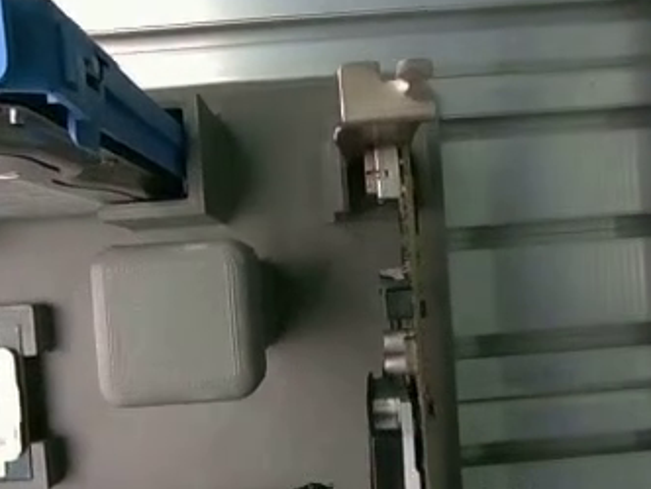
- nearer item, the gpu at 399,480 vs the spot at 614,287: the gpu at 399,480
- nearer item, the spot at 102,285 vs the spot at 142,450: the spot at 102,285
- depth at the spot at 173,132: 23.0 cm
- Euclidean distance the spot at 102,285 to the gpu at 399,480: 10.0 cm
- closer to camera (the spot at 518,442 vs the spot at 181,246): the spot at 181,246
- measured depth of the grey parts tray at 267,185: 27.9 cm
- the spot at 142,450 to the grey parts tray at 267,185 straight line: 10.4 cm
